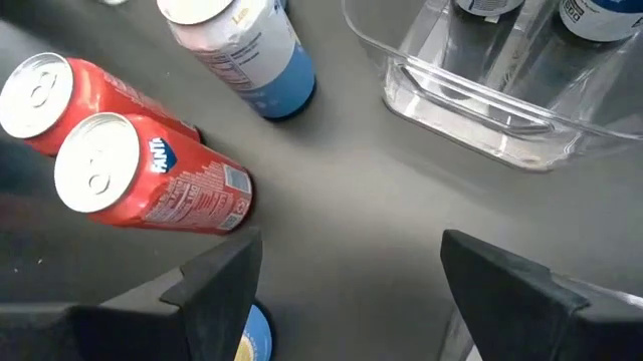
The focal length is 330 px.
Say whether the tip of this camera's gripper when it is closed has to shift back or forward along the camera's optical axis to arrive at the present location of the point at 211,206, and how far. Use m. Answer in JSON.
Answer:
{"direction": "forward", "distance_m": 0.112}

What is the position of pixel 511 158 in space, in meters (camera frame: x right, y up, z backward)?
(0.138, 0.017, -0.234)

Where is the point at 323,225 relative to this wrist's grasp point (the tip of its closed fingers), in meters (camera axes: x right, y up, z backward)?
(-0.009, -0.016, -0.150)

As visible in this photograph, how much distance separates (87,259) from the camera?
30.8cm

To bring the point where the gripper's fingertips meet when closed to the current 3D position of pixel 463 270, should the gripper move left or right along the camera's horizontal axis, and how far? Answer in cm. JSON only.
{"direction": "right", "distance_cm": 3.0}

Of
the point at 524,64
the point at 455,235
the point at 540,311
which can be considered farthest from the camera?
the point at 524,64

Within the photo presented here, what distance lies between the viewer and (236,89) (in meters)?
0.233

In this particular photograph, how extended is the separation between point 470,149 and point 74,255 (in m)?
0.371

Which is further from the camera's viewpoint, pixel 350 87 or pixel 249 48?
pixel 350 87

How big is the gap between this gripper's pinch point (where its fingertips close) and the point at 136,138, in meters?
0.130

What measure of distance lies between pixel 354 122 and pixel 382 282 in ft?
0.421

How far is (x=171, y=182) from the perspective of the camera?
180 millimetres

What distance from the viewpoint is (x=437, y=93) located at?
0.593 ft

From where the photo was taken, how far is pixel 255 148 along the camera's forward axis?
28.8 centimetres

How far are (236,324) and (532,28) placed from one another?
0.964 feet

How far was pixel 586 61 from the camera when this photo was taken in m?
0.235

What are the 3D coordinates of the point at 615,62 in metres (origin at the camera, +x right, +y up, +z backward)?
(0.211, 0.086, -0.230)

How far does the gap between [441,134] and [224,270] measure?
218 mm

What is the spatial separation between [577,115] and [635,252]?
97 mm

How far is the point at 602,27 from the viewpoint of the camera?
221mm

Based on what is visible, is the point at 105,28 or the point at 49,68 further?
the point at 105,28

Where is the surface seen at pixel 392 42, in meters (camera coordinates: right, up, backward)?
(0.061, 0.120, -0.277)

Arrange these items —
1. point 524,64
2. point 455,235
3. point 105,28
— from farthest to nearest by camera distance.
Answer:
point 105,28, point 524,64, point 455,235

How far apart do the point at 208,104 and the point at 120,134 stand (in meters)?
0.147

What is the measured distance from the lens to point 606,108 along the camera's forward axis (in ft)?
0.741

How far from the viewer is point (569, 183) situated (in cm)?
22.2
